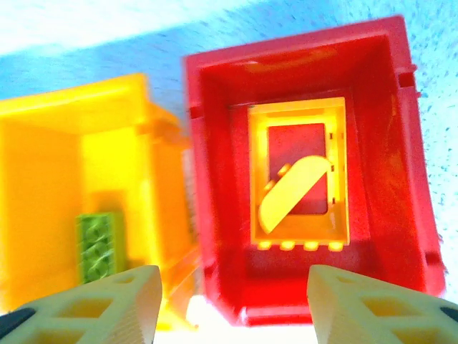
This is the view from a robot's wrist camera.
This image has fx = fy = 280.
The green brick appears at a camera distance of 0.230 m.
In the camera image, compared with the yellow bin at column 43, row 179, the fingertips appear lower.
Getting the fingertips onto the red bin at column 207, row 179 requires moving 0.014 m left, 0.000 m up and 0.071 m forward.
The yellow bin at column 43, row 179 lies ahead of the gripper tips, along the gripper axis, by 0.123 m.
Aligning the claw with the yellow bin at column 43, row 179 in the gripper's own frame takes 0.147 m left and 0.026 m down.
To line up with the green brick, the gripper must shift left.
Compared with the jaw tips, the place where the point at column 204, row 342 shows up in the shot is lower.
